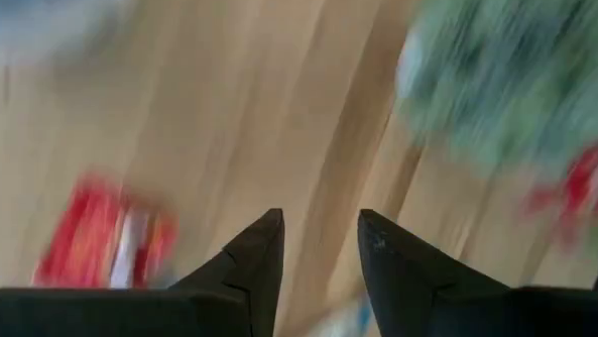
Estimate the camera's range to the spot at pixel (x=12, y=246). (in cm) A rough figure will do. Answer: 20 centimetres
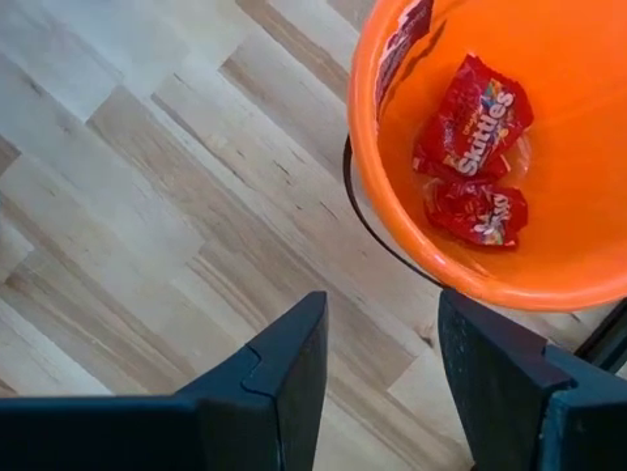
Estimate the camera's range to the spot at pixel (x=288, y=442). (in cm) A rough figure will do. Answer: 6 centimetres
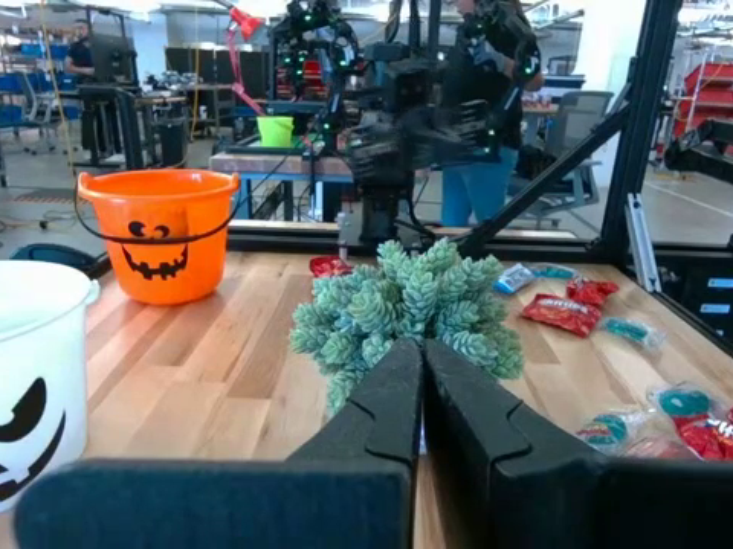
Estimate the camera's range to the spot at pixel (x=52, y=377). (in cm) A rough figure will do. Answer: 30 centimetres
